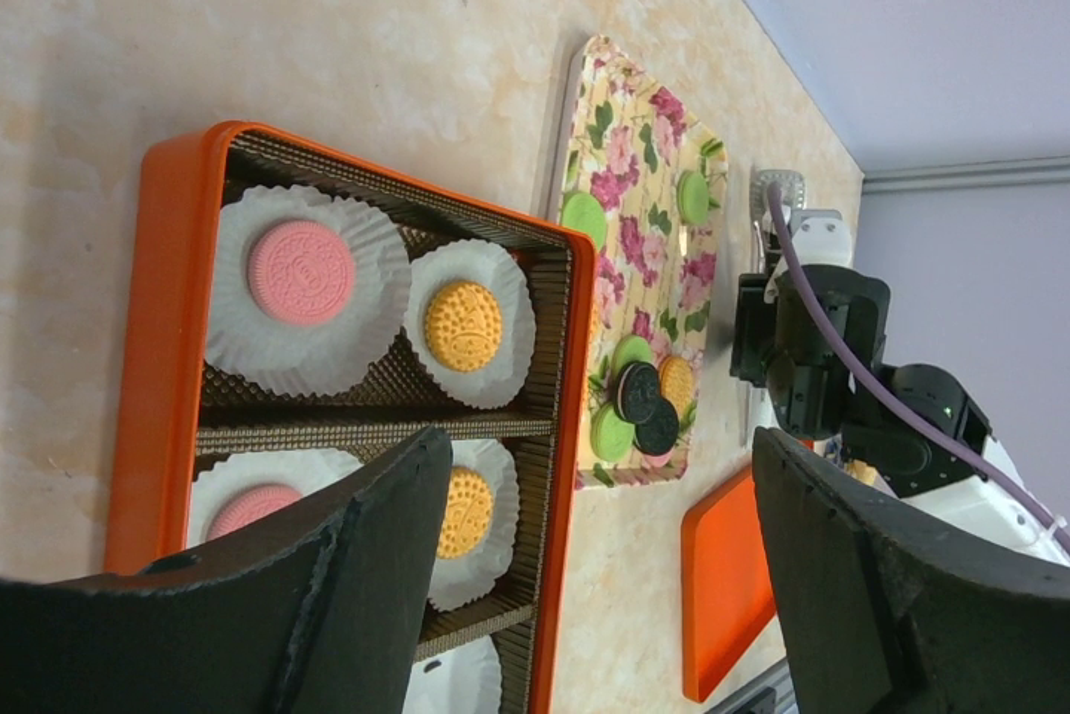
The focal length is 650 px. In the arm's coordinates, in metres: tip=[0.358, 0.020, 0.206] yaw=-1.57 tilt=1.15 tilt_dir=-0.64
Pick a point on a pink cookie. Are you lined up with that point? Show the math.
Pink cookie: at (302, 268)
Spot straight below the gripper: (245, 391)
Gap right in the picture ≈ 0.022 m
Gap up in the picture ≈ 0.051 m
Picture right, in the arm's axes = (cos(yaw), sin(yaw)) = (cos(-1.57), sin(-1.57)) = (0.001, -1.000)
Picture up, in the arm's axes = (-sin(yaw), cos(yaw)) = (1.000, 0.001)
Move = gap right × picture right + gap up × picture up = 0.022 × (0.001, -1.000) + 0.051 × (1.000, 0.001) = (0.051, -0.022) m
New position = tip + move = (0.358, 0.020) + (0.051, -0.022) = (0.409, -0.002) m
Distance to move = √(0.051² + (-0.022)²) = 0.056 m
Lined up (within 0.02 m)? 0.056 ≥ 0.02, so no
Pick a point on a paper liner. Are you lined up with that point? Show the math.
Paper liner: at (302, 360)
Spot straight below the gripper: (245, 391)
Gap right in the picture ≈ 0.024 m
Gap up in the picture ≈ 0.012 m
Picture right, in the arm's axes = (cos(yaw), sin(yaw)) = (cos(-1.57), sin(-1.57)) = (0.001, -1.000)
Picture up, in the arm's axes = (-sin(yaw), cos(yaw)) = (1.000, 0.001)
Move = gap right × picture right + gap up × picture up = 0.024 × (0.001, -1.000) + 0.012 × (1.000, 0.001) = (0.012, -0.024) m
New position = tip + move = (0.358, 0.020) + (0.012, -0.024) = (0.370, -0.004) m
Distance to move = √(0.012² + (-0.024)²) = 0.027 m
Lined up (within 0.02 m)? 0.027 ≥ 0.02, so no
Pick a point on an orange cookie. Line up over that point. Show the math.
Orange cookie: at (464, 311)
Spot straight below the gripper: (245, 391)
Gap right in the picture ≈ 0.109 m
Gap up in the picture ≈ 0.034 m
Picture right, in the arm's axes = (cos(yaw), sin(yaw)) = (cos(-1.57), sin(-1.57)) = (0.001, -1.000)
Picture up, in the arm's axes = (-sin(yaw), cos(yaw)) = (1.000, 0.001)
Move = gap right × picture right + gap up × picture up = 0.109 × (0.001, -1.000) + 0.034 × (1.000, 0.001) = (0.034, -0.109) m
New position = tip + move = (0.358, 0.020) + (0.034, -0.109) = (0.392, -0.089) m
Distance to move = √(0.034² + (-0.109)²) = 0.114 m
Already lined up (within 0.02 m)? 0.114 ≥ 0.02, so no
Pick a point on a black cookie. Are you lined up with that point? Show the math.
Black cookie: at (660, 430)
Spot straight below the gripper: (245, 391)
Gap right in the picture ≈ 0.310 m
Gap up in the picture ≈ -0.055 m
Picture right, in the arm's axes = (cos(yaw), sin(yaw)) = (cos(-1.57), sin(-1.57)) = (0.001, -1.000)
Picture up, in the arm's axes = (-sin(yaw), cos(yaw)) = (1.000, 0.001)
Move = gap right × picture right + gap up × picture up = 0.310 × (0.001, -1.000) + (-0.055) × (1.000, 0.001) = (-0.055, -0.310) m
New position = tip + move = (0.358, 0.020) + (-0.055, -0.310) = (0.303, -0.290) m
Distance to move = √((-0.055)² + (-0.310)²) = 0.315 m
Lined up (within 0.02 m)? 0.315 ≥ 0.02, so no
